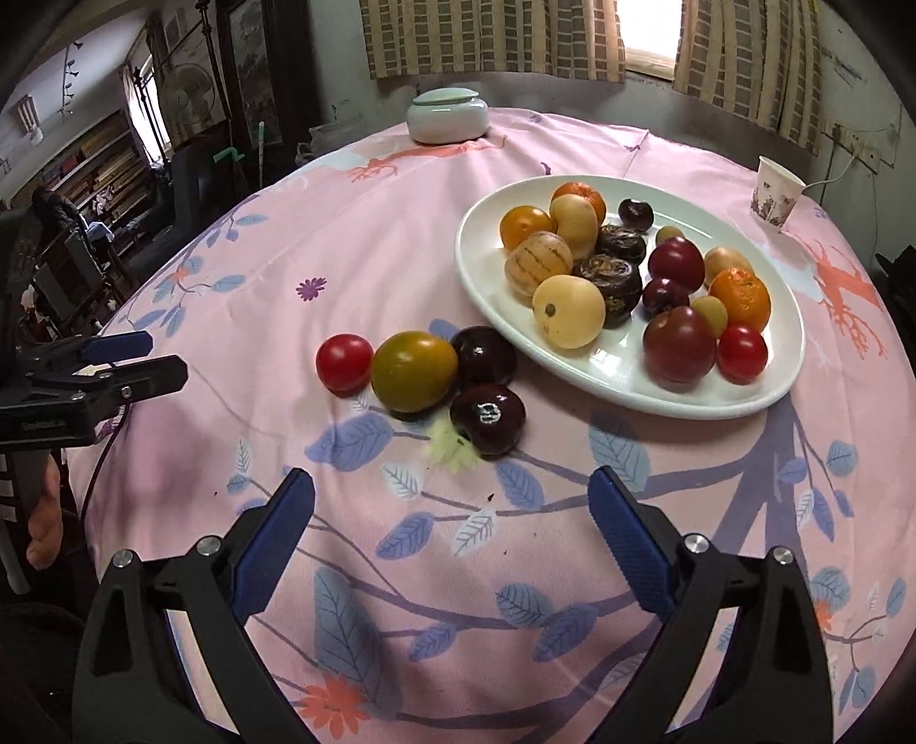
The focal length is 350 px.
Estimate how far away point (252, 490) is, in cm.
15.3
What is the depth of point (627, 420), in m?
0.160
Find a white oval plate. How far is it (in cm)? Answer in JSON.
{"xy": [605, 368], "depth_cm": 17.3}
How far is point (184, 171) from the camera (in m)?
1.266
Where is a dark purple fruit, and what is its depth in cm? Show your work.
Pixel: (488, 414)
Edge pixels: (464, 391), (517, 443)
Size in pixels = √((517 - 464)² + (443 - 391)²) = 74 px
Real size ≈ 3.2 cm
Distance = focal length × real size / size in pixels = 350 × 3.2 / 74 = 15.1 cm
